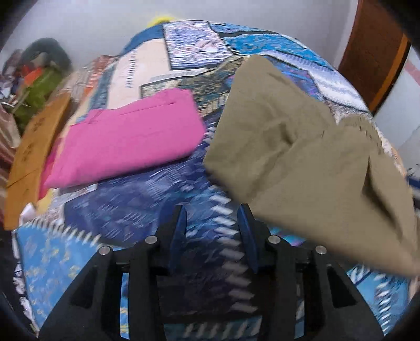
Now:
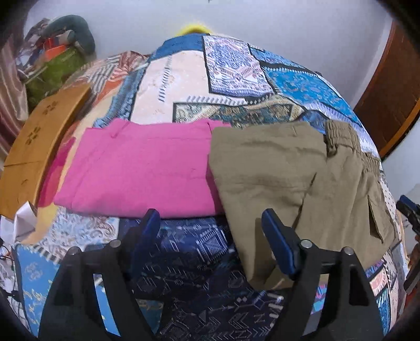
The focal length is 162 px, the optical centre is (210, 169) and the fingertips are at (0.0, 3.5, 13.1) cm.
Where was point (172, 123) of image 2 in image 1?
[138, 100]
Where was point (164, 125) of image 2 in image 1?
[131, 103]
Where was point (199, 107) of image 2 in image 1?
[163, 84]
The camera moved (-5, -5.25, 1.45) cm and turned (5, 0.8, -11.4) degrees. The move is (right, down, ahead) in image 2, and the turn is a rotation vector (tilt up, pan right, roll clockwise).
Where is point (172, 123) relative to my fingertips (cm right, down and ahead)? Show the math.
Match in image 1: (138, 100)
Lens distortion: too large to triangulate
Depth by eye ≈ 24.9 cm
Right of the camera ≈ -6.2 cm
Down from the camera ≈ -7.3 cm
Offset = (right, down, depth) - fingertips = (-6.2, -7.3, 24.9) - (0.0, 3.5, 13.1) = (-6.2, -10.8, 11.8) cm
Is that point where the fingertips would close? no
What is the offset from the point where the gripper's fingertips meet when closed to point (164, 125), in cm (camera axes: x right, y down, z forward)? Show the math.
Match in image 1: (131, 103)
Lens distortion: too large to triangulate
Depth by eye ≈ 24.4 cm
Right of the camera ≈ -7.3 cm
Down from the camera ≈ -6.9 cm
Offset = (right, down, depth) - fingertips = (-7.3, -6.9, 24.4) - (0.0, 3.5, 13.1) = (-7.3, -10.4, 11.3) cm
Is that point where the fingertips would close? no
